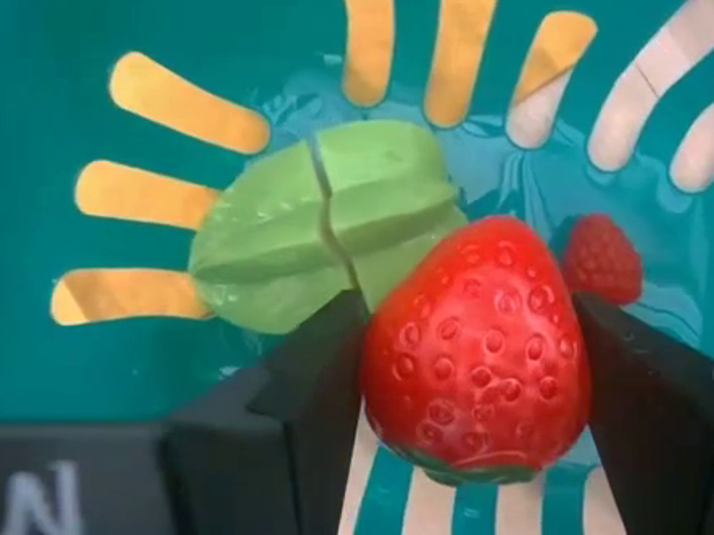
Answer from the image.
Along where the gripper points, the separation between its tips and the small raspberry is 1.8 inches.
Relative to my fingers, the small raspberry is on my right.
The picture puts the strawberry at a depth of 3.4 inches.
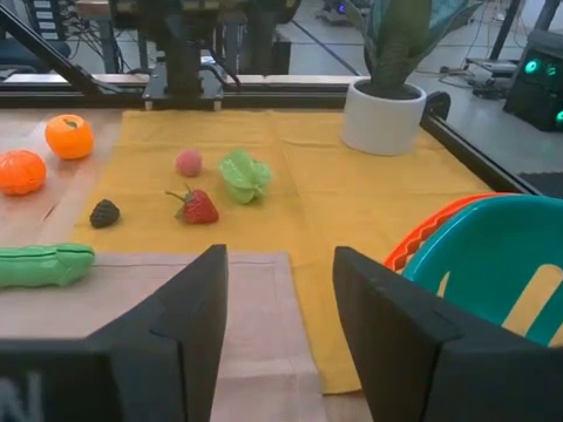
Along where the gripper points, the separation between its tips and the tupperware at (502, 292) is 5.2 inches.
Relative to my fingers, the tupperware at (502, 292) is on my right.
